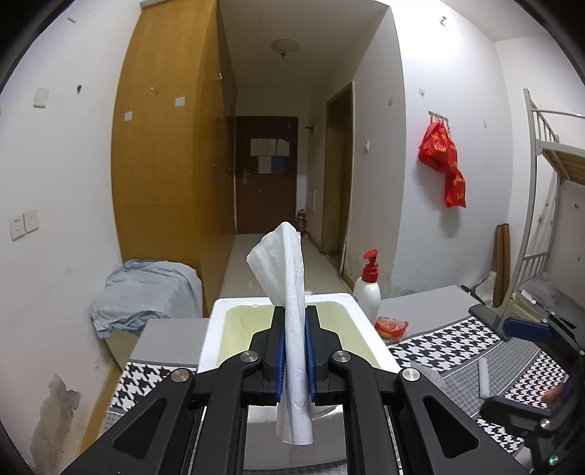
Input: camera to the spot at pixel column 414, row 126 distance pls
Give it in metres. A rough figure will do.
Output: 1.12 metres
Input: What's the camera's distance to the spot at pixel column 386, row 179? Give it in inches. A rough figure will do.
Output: 57 inches
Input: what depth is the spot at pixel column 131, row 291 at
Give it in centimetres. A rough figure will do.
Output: 96 centimetres
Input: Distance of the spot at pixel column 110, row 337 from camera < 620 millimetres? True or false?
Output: false
